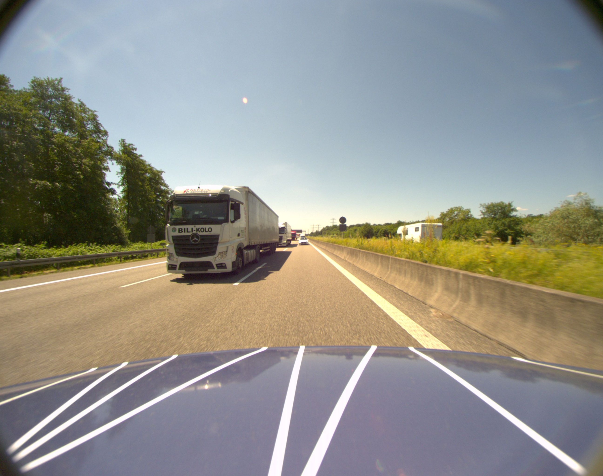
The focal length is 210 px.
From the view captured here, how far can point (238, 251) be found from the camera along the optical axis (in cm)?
953

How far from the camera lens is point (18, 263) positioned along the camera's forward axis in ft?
37.4

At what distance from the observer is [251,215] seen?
11277mm

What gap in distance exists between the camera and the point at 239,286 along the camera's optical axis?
7.27 meters

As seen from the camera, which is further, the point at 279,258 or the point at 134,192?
the point at 134,192

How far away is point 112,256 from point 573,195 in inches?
1766

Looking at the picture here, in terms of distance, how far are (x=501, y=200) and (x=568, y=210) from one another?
64.6 feet

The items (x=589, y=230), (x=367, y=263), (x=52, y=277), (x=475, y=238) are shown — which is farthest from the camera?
(x=475, y=238)

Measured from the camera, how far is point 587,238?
69.8 feet

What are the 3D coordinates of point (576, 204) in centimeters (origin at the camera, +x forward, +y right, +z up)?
(2346, 3033, 395)

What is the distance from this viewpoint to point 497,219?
4086 cm

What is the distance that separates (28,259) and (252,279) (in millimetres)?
13805

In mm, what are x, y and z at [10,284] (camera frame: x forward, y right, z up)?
(8846, -12191, -1847)

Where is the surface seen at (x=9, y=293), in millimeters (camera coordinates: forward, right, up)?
(7155, -9904, -1785)

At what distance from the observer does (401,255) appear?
25.2 ft

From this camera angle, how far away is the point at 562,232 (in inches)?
919

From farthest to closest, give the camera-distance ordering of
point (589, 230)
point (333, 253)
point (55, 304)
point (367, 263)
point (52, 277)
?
1. point (589, 230)
2. point (333, 253)
3. point (52, 277)
4. point (367, 263)
5. point (55, 304)

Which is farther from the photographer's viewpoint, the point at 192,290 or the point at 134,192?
the point at 134,192

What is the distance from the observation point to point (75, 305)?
5635mm

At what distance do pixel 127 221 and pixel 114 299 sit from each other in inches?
1504

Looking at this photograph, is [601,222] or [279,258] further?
[601,222]

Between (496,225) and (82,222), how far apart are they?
61479 mm

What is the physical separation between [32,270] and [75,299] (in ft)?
33.3
